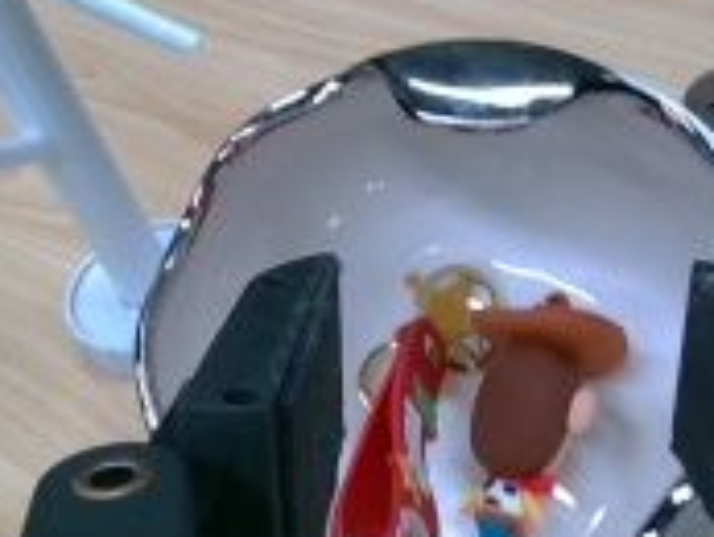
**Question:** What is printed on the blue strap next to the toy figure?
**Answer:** The strap next to the figure is red, not blue, and it has a colorful printed design.

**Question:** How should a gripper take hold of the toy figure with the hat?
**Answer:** Close gently around its large rounded head, and lift slowly so that the attached strap and rings don't snag.

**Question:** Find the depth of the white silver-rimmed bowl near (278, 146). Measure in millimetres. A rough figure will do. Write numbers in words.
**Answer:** two hundred eleven millimetres

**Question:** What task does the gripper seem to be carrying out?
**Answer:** It seems to be picking up a keychain from a dish or placing it there.

